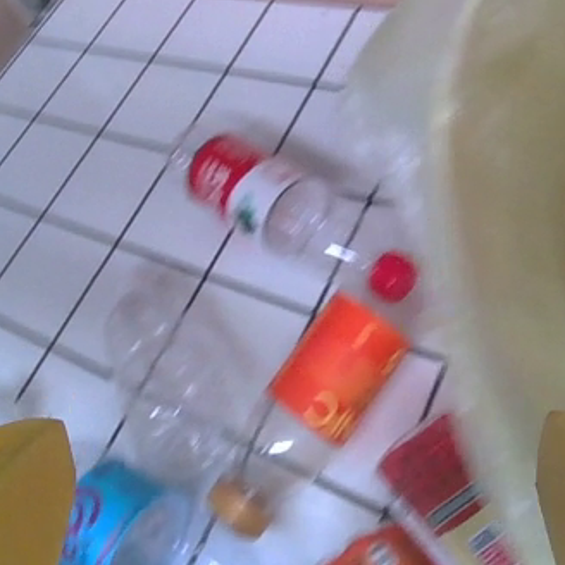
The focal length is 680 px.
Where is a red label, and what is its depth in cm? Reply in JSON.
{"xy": [226, 159], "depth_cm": 51.1}
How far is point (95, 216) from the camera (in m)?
0.61
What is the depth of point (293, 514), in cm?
41.6
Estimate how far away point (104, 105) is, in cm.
69.6
